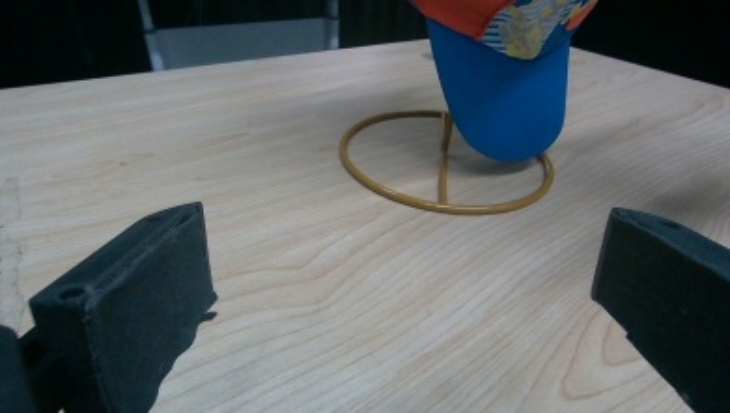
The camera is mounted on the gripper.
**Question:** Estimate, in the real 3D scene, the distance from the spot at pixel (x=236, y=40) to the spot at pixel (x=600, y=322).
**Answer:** Best guess: 177.7 cm.

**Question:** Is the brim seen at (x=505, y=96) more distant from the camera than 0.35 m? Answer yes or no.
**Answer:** no

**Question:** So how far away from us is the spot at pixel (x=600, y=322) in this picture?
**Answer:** Somewhere near 18.6 cm.

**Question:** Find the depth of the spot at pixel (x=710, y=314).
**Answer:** Estimated at 6.2 cm.

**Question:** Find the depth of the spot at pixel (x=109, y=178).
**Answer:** It's about 26.4 cm away.

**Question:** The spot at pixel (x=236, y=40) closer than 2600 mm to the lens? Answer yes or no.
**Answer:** yes

